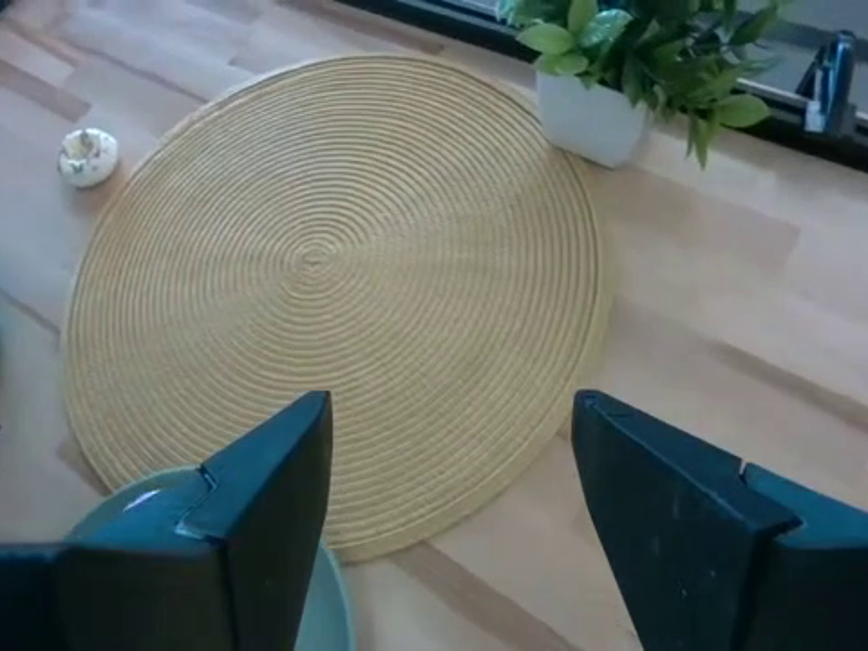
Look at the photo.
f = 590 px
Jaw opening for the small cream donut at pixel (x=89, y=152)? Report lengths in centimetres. 4 centimetres.
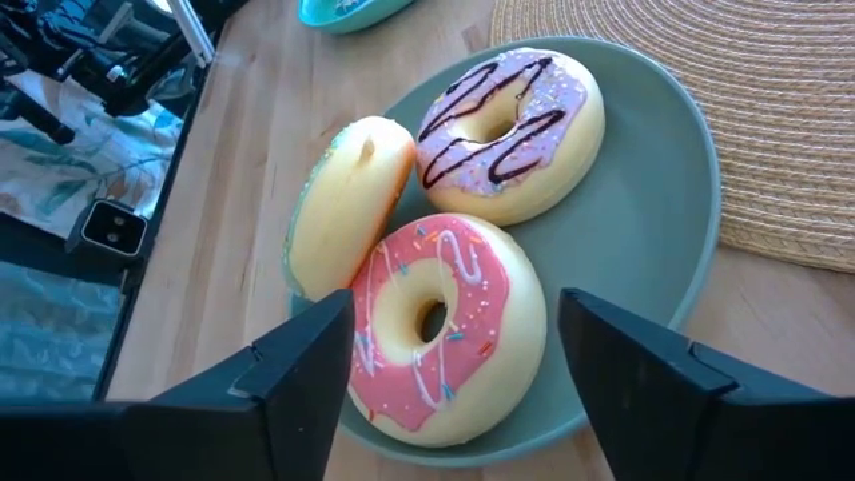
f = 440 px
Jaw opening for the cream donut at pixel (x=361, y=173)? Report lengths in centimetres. 3 centimetres.
